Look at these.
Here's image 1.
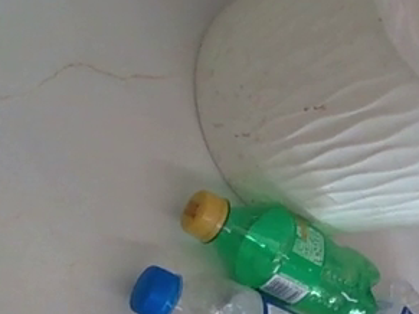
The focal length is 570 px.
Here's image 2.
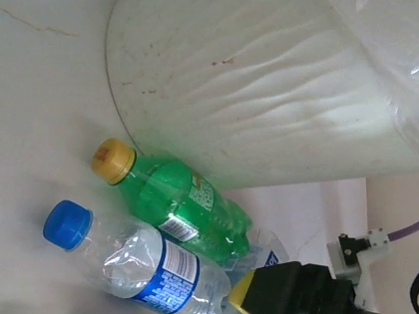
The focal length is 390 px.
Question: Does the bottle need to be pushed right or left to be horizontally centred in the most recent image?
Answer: Right.

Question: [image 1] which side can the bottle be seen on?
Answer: Right.

